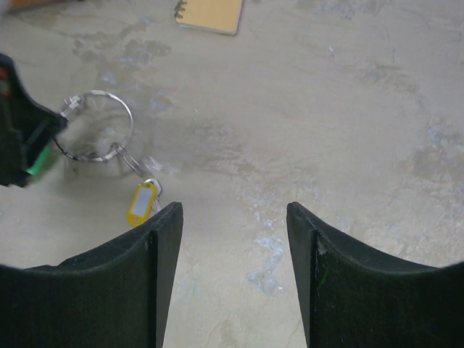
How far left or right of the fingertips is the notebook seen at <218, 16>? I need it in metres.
0.023 metres left
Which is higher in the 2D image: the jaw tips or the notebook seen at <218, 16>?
the notebook seen at <218, 16>
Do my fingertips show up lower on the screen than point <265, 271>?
no
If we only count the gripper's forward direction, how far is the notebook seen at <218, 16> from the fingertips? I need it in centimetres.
33.2 centimetres
